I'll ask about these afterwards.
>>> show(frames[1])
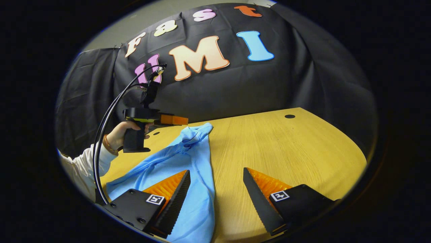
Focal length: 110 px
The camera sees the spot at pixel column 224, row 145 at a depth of 36cm.
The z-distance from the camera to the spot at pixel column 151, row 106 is 72cm.
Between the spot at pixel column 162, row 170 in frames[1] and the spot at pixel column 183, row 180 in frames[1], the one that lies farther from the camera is the spot at pixel column 162, row 170 in frames[1].
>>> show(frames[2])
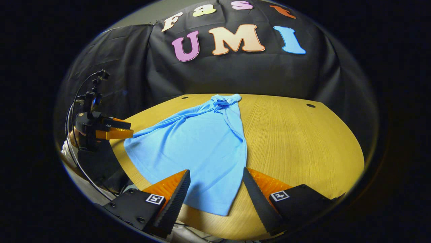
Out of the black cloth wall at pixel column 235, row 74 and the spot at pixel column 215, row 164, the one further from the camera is the black cloth wall at pixel column 235, row 74.
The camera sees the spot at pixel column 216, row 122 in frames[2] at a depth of 35cm.
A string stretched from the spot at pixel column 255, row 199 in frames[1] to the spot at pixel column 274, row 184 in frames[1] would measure 3cm.
